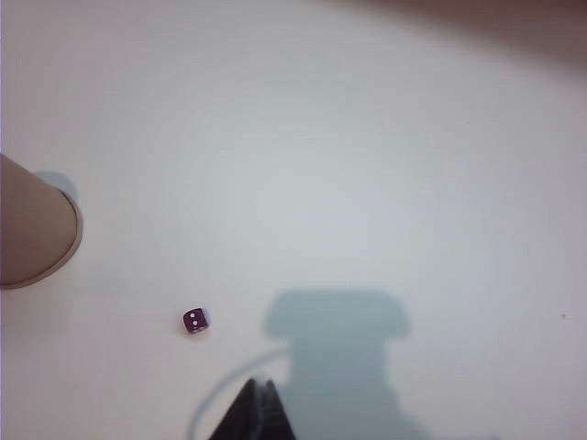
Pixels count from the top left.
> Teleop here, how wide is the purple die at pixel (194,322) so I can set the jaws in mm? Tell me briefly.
That'd be about 13 mm.
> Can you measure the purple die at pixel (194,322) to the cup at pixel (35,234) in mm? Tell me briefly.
My estimate is 106 mm.
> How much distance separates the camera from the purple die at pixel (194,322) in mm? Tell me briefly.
Estimated at 255 mm.
